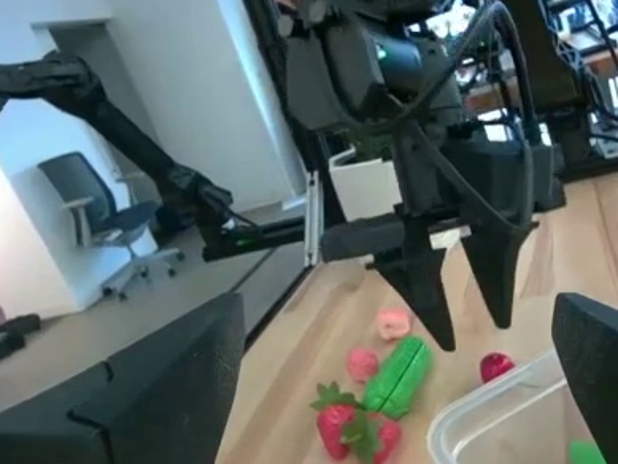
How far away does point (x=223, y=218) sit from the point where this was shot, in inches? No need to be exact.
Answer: ~36 in
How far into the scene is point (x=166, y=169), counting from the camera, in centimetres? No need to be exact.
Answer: ~82 cm
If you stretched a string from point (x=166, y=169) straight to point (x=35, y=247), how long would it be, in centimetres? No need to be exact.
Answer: ~332 cm
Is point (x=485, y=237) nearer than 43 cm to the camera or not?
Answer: yes
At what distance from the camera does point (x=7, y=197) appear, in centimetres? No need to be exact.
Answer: ~362 cm
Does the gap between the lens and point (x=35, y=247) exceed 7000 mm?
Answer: no
